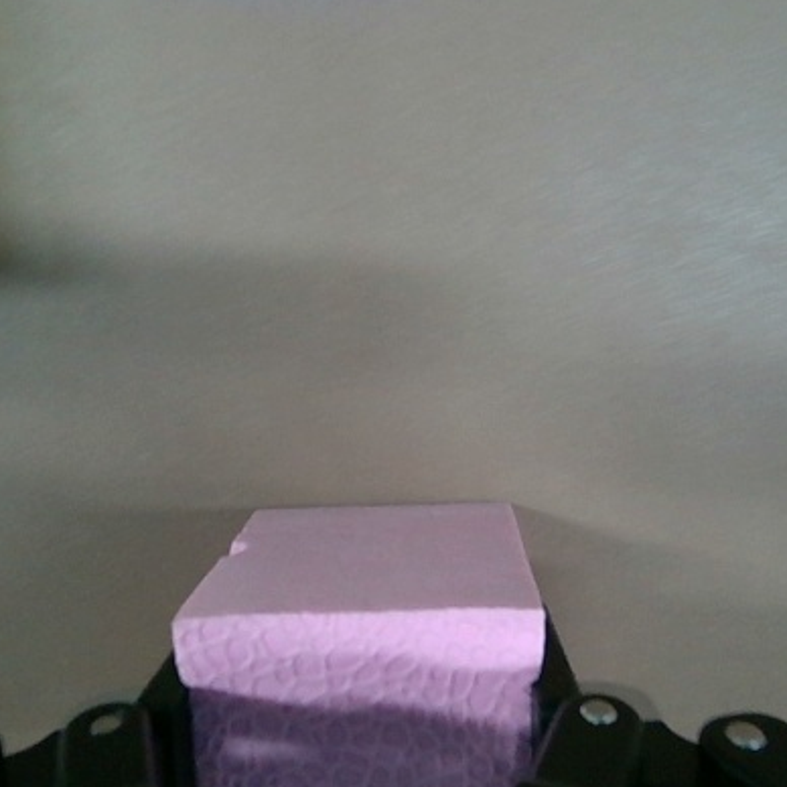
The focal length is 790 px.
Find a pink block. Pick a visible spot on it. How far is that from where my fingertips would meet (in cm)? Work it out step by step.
Where the fingertips would meet: pixel (375, 635), depth ≈ 16.4 cm
Pink block: pixel (362, 650), depth ≈ 12.1 cm
Forward = object depth - fingertip depth = 12.1 - 16.4 = -4.3 cm
Right of the fingertips ≈ 0.1 cm
Down from the fingertips ≈ -1.4 cm
Distance = √(forward² + right² + down²) = √((-4.3)² + 0.1² + (-1.4)²) = 4.5 cm
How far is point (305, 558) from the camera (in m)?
0.15
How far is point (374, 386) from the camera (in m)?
0.18
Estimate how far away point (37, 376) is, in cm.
17.7
